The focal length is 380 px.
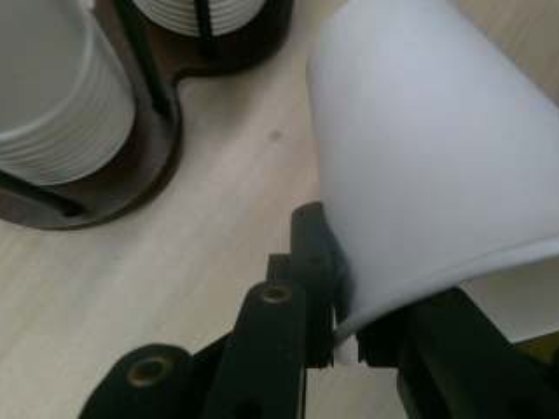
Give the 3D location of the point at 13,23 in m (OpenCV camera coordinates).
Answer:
(-0.072, -0.050, 0.105)

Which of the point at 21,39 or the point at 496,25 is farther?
the point at 496,25

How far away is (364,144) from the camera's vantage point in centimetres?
9.1

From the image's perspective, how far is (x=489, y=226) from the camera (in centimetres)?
6.4

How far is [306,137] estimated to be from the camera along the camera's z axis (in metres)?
0.207

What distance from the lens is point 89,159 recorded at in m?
0.169

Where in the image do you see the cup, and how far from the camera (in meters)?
(469,164), 0.071 meters

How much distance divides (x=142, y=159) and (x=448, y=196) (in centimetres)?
15.2

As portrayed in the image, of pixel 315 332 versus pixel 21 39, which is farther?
pixel 21 39

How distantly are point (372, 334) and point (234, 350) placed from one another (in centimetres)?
3.5

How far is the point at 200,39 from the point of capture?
186 millimetres

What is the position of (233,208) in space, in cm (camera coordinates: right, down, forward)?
(-2.3, 0.0, 19.6)

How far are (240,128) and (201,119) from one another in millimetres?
21

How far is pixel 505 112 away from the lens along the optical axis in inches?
2.99

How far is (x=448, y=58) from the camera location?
8.9 centimetres

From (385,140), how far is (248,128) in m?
0.129

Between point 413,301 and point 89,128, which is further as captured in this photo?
point 89,128

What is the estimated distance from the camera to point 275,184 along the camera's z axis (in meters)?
0.201
